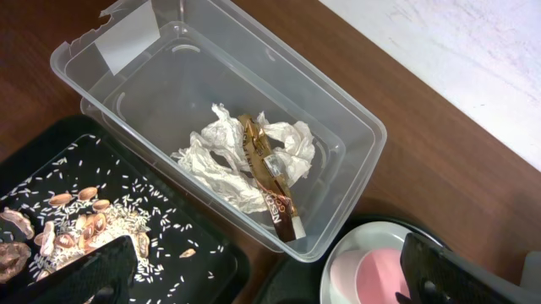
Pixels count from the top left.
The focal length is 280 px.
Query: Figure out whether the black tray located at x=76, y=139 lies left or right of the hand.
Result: left
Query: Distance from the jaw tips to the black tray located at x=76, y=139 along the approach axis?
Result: Roughly 23.0 cm ahead of the tips.
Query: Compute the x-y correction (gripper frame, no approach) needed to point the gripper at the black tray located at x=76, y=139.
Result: It's 23.4 cm to the left and 5.8 cm down in the gripper's frame.
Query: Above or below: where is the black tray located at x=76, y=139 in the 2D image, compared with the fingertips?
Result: In the 2D image, the black tray located at x=76, y=139 is above the fingertips.
